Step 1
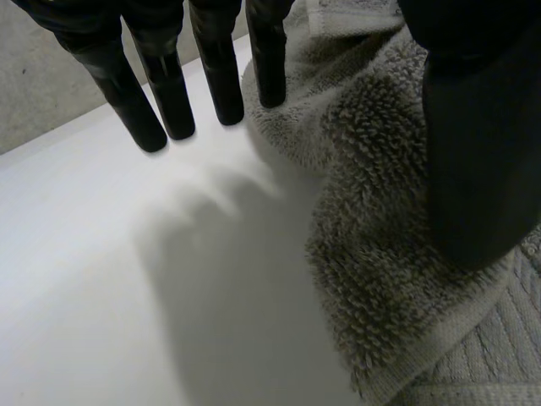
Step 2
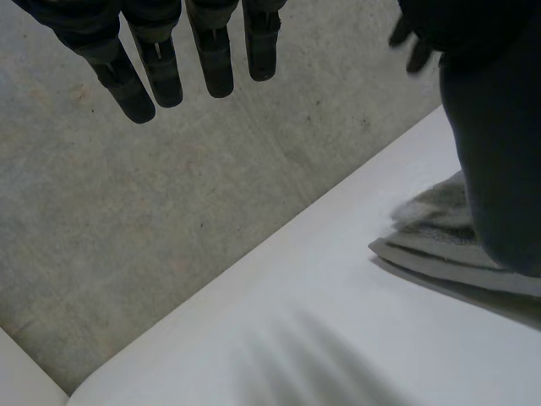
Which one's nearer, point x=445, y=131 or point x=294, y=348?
Point x=294, y=348
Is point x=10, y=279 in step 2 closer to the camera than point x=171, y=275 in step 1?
No
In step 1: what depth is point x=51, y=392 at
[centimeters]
~26.6 cm
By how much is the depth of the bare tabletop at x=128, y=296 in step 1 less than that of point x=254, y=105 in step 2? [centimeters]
35.1 cm
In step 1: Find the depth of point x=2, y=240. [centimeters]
~40.1 cm
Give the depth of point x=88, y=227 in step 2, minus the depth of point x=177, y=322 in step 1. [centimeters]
29.6 cm
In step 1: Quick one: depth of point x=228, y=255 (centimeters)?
~32.2 cm
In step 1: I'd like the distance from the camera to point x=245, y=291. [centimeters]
~29.2 cm
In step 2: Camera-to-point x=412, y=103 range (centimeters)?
~78.3 cm
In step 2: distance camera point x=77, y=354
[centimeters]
~58.4 cm
